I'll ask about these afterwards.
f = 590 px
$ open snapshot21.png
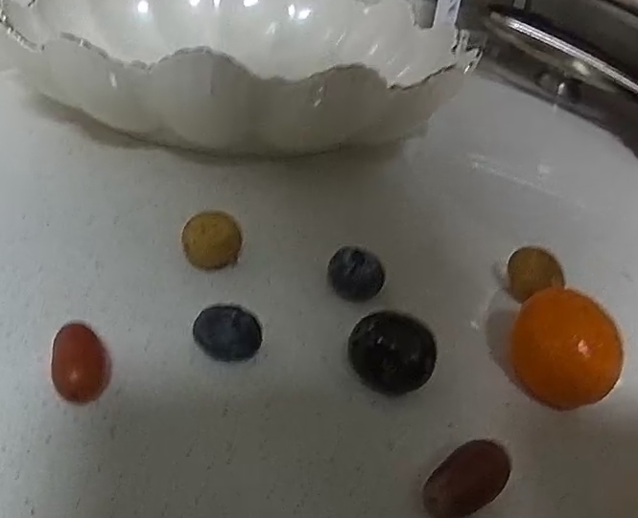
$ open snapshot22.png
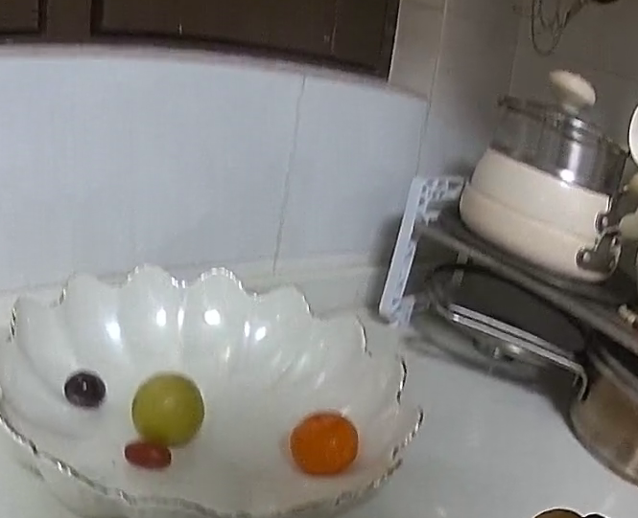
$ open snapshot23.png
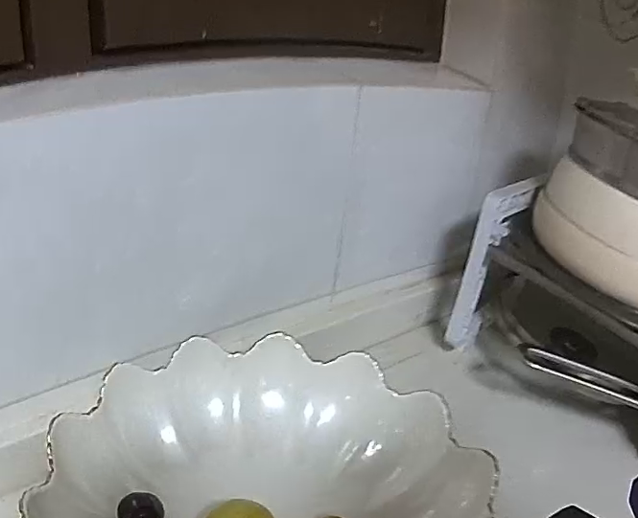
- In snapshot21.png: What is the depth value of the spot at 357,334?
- 0.189 m.
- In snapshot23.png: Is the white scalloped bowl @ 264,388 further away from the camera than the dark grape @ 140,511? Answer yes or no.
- Yes.
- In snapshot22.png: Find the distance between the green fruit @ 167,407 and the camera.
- 0.355 m.
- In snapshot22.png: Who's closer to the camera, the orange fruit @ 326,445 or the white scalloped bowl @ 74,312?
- The orange fruit.
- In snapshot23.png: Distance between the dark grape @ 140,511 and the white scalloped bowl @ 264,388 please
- 0.132 m.
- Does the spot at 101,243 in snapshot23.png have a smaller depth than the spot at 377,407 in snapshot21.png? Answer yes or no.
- No.
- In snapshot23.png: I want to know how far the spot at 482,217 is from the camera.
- 0.502 m.
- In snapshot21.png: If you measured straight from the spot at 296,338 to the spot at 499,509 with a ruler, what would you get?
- 0.090 m.
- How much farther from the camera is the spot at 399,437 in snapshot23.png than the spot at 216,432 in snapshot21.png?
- 0.228 m.
